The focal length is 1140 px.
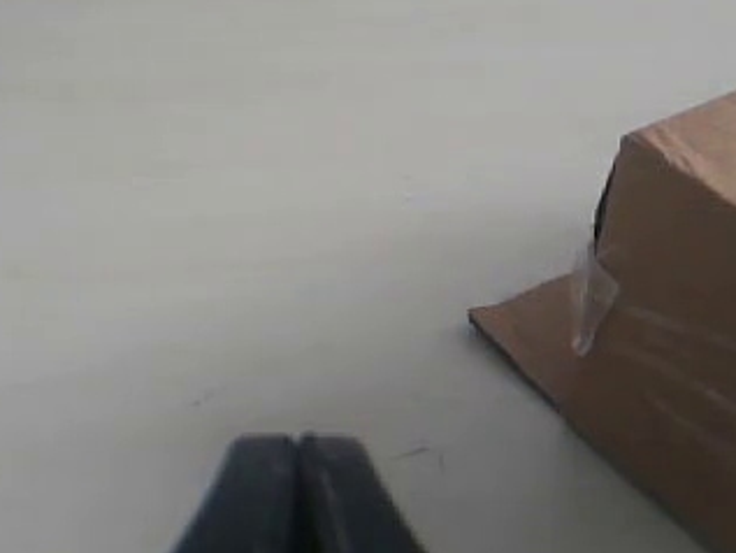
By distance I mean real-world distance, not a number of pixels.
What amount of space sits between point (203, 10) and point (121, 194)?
17.6 centimetres

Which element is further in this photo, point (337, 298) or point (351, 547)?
point (337, 298)

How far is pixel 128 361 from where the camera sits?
379mm

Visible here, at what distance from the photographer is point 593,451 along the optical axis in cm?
35.4

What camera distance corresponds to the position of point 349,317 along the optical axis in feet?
1.317

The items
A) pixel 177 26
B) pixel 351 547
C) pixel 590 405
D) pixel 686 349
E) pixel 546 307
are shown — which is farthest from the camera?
pixel 177 26

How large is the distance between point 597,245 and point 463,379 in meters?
0.077

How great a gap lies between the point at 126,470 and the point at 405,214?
0.164 m

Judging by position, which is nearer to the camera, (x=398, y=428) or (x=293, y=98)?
(x=398, y=428)

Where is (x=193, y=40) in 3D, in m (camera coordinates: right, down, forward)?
(-0.088, -0.120, 0.570)

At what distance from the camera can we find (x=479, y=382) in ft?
1.237

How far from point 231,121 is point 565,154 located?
14.7 cm

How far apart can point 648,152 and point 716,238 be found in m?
0.028

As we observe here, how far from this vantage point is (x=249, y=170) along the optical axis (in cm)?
47.6

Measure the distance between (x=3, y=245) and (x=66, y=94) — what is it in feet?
0.397

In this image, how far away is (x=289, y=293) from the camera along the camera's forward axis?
411mm

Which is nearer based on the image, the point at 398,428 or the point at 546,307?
the point at 398,428

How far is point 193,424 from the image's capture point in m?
0.358

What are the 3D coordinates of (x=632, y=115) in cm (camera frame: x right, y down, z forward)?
(11.9, -7.3, 52.2)

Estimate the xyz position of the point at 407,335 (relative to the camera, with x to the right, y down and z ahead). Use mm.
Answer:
(13, 20, 395)

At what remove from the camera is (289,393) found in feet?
1.214

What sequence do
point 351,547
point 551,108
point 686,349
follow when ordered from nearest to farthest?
point 351,547
point 686,349
point 551,108

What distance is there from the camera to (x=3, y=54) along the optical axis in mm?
554
